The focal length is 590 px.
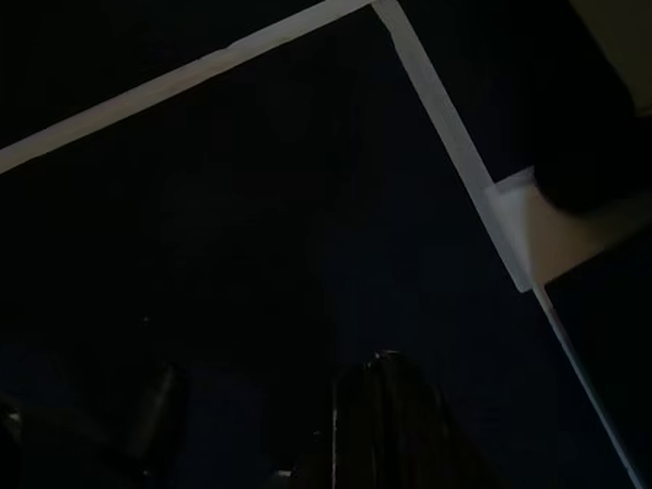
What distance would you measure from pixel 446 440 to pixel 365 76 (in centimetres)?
48.9

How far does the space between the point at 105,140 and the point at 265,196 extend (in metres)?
0.166

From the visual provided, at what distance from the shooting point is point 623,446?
46.8 centimetres

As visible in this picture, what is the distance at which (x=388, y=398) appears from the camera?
0.282 ft

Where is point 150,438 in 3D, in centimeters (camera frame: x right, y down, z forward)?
(-15.1, 16.7, 49.8)

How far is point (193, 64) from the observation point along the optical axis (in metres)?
0.557

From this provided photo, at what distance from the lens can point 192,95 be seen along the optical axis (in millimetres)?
553

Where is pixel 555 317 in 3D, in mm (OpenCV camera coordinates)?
(194, 61, 493)

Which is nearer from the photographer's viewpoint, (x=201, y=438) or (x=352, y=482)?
(x=352, y=482)

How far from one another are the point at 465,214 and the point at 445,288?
0.067 m

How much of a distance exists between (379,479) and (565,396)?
0.460 meters

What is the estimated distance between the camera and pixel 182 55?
0.560 meters

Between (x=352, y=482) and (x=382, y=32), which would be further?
(x=382, y=32)

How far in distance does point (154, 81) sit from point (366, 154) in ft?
0.705

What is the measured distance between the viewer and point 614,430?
47.1 cm

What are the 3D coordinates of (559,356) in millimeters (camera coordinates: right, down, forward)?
(195, 93, 486)

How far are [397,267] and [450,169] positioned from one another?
0.099 meters

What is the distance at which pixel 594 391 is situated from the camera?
1.566 ft

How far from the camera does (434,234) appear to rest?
1.681 feet

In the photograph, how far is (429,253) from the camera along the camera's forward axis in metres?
0.511

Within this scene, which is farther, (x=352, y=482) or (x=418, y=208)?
(x=418, y=208)
